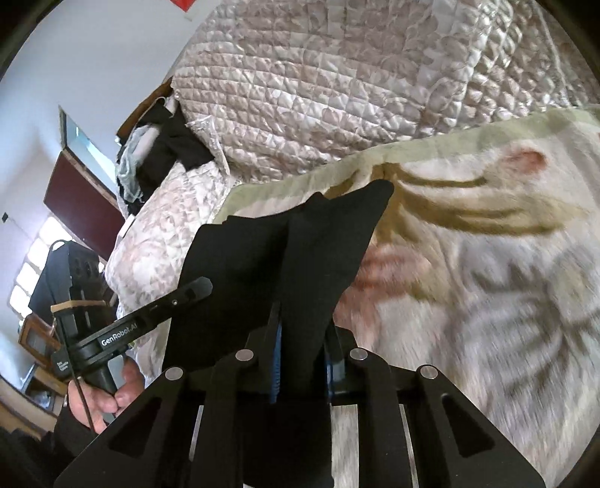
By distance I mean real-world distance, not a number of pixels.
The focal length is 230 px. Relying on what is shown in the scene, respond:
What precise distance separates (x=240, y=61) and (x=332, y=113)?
23.9 centimetres

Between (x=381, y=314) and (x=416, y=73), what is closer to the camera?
(x=381, y=314)

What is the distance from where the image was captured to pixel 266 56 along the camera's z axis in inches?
13.09

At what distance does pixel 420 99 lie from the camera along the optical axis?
0.27 m

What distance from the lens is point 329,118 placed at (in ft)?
1.21

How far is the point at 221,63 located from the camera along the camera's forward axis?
37.1cm

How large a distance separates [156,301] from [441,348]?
217 millimetres

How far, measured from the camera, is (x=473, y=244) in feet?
0.52

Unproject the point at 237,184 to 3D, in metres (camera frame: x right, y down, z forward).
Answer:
(-0.155, -0.170, 0.559)

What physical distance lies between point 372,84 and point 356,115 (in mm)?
67

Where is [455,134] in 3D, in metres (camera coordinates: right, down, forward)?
(0.237, -0.175, 0.255)

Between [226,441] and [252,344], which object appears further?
[252,344]

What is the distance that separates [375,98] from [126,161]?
2.032 feet

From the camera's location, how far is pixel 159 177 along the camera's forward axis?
525 mm

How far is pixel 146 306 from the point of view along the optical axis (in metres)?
0.14

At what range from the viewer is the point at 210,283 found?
7.54 inches

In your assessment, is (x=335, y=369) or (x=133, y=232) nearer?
(x=335, y=369)
